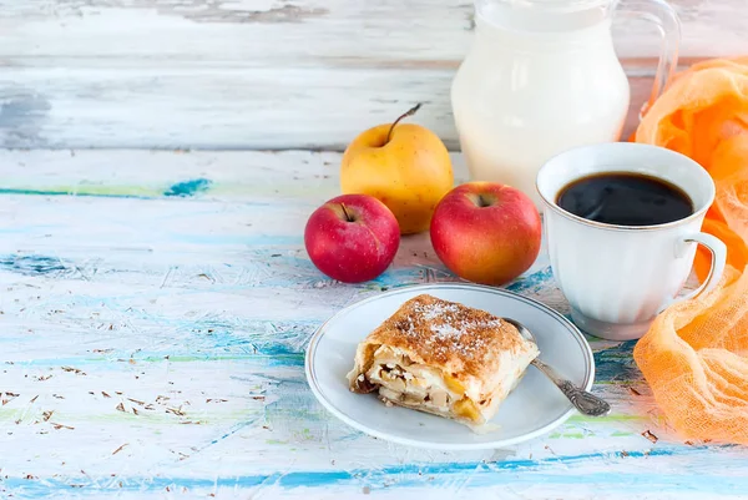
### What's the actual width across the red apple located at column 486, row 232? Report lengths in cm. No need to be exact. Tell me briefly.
Maybe 7 cm.

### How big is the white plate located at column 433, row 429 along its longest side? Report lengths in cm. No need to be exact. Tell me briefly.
It comes to about 16 cm.

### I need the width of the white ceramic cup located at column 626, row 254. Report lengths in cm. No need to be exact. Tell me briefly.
11 cm, roughly.

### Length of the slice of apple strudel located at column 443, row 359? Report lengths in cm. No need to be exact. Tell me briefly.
About 10 cm.

